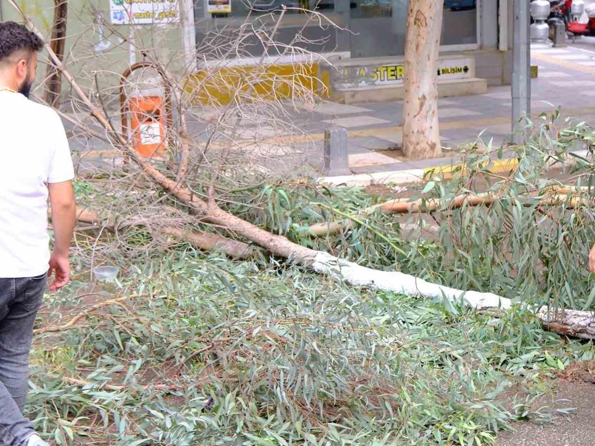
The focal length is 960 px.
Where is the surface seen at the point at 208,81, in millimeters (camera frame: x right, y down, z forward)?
(-607, -961, 6527)

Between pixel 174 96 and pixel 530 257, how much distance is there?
258 cm

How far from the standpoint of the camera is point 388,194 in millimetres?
7764

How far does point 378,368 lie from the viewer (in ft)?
14.1

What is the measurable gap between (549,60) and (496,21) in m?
3.70

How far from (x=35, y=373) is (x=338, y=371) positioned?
1414 millimetres

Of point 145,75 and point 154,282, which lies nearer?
point 154,282

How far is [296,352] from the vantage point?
4.14m

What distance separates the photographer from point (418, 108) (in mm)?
10199

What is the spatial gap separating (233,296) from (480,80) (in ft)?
34.8

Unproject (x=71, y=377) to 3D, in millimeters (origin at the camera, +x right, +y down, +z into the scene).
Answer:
(-1062, 725, 4525)

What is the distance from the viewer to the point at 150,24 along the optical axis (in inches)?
310

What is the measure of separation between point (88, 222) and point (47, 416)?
2.52m

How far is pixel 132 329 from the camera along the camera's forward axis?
15.9 feet

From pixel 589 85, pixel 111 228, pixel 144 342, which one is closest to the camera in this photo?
pixel 144 342

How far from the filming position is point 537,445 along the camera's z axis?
13.5ft

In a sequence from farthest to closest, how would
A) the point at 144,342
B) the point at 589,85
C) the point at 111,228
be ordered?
the point at 589,85
the point at 111,228
the point at 144,342

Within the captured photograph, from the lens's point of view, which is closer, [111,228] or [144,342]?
[144,342]

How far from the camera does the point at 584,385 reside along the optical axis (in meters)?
4.71

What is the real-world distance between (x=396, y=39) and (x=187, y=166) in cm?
971

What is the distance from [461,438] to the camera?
13.4 ft

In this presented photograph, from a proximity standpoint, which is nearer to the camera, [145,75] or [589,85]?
[145,75]

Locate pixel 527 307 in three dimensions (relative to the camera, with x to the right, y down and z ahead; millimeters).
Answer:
(1253, 462, 5177)
